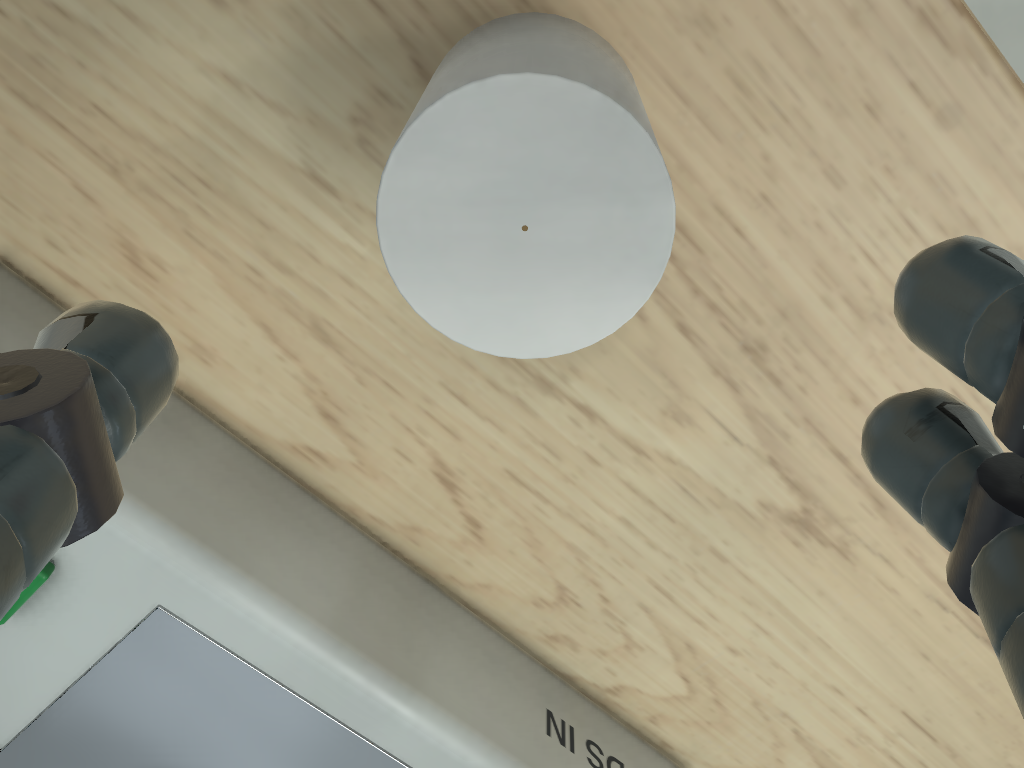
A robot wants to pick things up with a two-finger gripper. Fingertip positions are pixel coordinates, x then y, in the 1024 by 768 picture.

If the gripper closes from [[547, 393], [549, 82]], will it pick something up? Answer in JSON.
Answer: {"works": false, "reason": "finger_hits_object"}

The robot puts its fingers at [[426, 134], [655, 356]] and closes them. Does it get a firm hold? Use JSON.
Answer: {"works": false, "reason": "finger_hits_object"}

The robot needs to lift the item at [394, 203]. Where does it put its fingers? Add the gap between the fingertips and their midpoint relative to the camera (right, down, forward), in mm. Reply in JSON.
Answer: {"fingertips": [[351, 164], [710, 188]], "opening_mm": 80, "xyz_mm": [4, -46, 200]}

